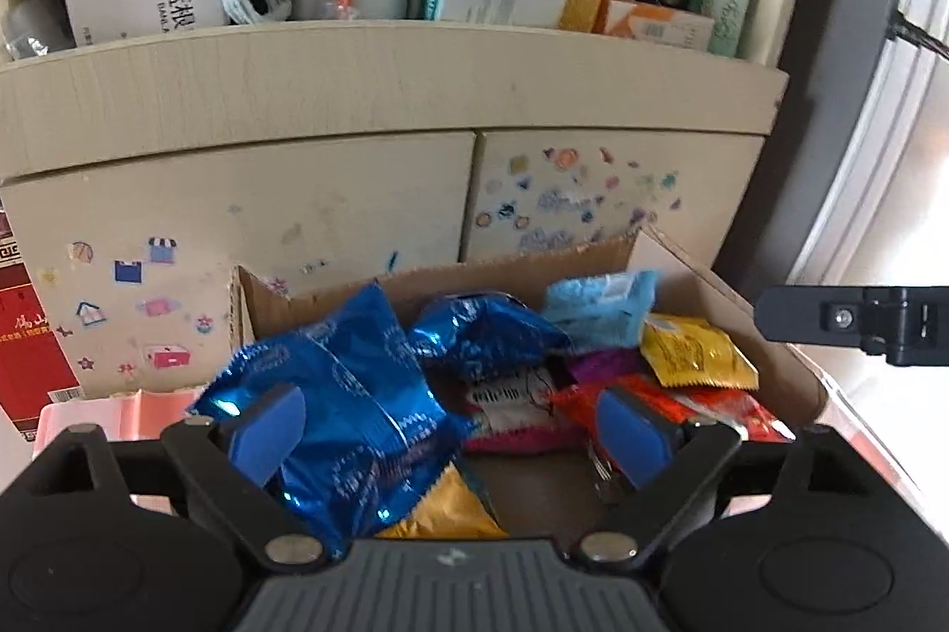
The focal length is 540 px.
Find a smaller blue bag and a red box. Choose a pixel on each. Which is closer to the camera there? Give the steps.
Smaller blue bag: at (487, 335), depth ≈ 27.8 cm
Red box: at (12, 322), depth ≈ 40.8 cm
Depths: 27.8 < 40.8
Closer to the camera: smaller blue bag
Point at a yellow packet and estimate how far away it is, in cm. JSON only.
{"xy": [687, 352], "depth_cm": 25.6}
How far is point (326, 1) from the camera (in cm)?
24.3
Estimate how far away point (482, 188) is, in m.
0.312
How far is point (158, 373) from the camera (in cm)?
30.4
